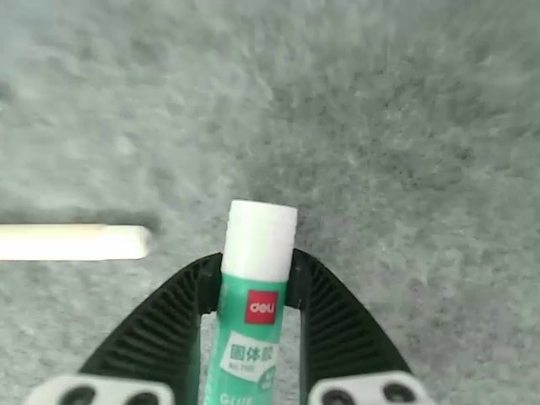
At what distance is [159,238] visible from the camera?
0.134 meters

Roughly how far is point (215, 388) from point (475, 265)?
0.313 feet

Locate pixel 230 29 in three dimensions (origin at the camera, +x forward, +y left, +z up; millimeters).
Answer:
(102, 13, 46)

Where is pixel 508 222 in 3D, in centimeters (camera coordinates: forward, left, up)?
(12.5, -7.5, -0.6)

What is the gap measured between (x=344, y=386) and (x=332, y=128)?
0.227ft

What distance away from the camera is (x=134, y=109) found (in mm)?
113

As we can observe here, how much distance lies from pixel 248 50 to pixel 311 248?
0.067 meters

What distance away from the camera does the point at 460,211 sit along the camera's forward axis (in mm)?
124

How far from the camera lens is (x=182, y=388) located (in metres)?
0.076

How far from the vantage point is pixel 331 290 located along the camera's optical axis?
10.7 cm

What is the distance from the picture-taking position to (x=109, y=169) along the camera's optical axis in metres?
0.122

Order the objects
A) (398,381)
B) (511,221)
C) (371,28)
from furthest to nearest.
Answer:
(511,221), (371,28), (398,381)

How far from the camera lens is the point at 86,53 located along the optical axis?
0.348 feet

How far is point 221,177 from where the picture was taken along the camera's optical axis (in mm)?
122

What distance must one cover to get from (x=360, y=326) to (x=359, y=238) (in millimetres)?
42

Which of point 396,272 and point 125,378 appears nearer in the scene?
point 125,378

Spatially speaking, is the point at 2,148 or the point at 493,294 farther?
the point at 493,294

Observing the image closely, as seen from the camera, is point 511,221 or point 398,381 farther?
point 511,221

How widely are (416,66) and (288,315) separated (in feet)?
0.322

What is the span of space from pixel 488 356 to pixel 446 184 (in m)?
0.084

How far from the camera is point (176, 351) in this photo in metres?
0.086

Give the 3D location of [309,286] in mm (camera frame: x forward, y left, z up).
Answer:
(108, -9, -24)

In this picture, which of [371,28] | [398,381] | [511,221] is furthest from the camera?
[511,221]
